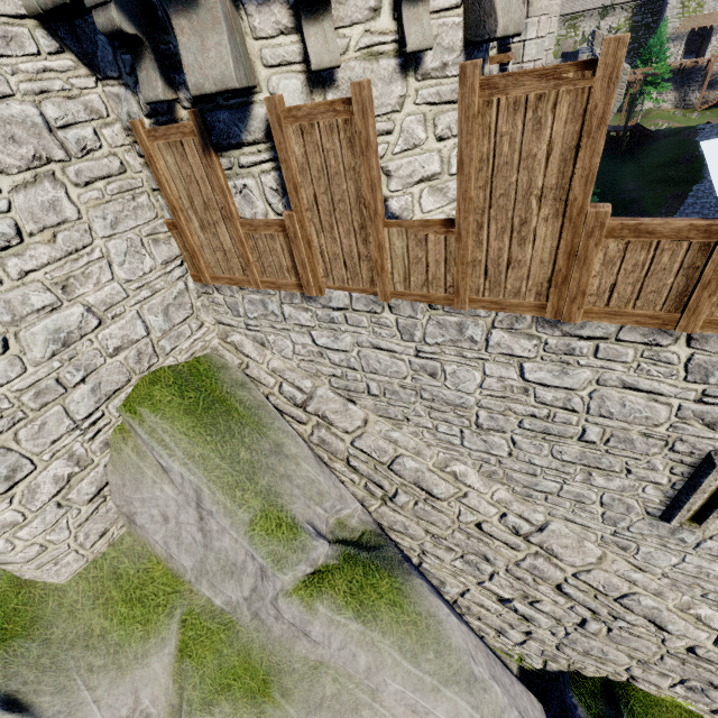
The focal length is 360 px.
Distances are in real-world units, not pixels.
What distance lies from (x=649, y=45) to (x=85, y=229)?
211ft

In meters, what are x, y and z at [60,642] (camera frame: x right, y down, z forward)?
(-3.93, 3.72, 4.72)

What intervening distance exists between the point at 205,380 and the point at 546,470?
5485mm

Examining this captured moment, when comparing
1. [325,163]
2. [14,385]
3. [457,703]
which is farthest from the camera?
[457,703]

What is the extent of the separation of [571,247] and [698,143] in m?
47.9

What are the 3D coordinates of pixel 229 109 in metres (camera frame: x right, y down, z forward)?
(-1.39, -2.68, 3.86)

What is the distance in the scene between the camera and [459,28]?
4043 mm

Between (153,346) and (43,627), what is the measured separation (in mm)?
3936

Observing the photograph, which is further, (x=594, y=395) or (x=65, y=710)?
(x=65, y=710)

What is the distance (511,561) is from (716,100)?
255 ft

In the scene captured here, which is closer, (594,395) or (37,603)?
(594,395)

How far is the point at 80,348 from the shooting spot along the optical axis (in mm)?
4535

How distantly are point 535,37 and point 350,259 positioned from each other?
4.41 m

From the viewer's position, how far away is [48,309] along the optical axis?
418 centimetres

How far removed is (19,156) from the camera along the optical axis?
374cm

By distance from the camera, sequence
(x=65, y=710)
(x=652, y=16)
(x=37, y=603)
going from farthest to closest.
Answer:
1. (x=652, y=16)
2. (x=37, y=603)
3. (x=65, y=710)

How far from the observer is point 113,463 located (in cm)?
509

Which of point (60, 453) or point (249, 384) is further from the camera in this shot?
point (249, 384)

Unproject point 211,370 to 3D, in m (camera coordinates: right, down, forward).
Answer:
(-2.52, 0.20, 6.13)

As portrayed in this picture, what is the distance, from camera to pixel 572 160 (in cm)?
288

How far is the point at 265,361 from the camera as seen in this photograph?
6.37 m

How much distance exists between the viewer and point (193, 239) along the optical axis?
5.27m

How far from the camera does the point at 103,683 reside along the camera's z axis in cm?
477
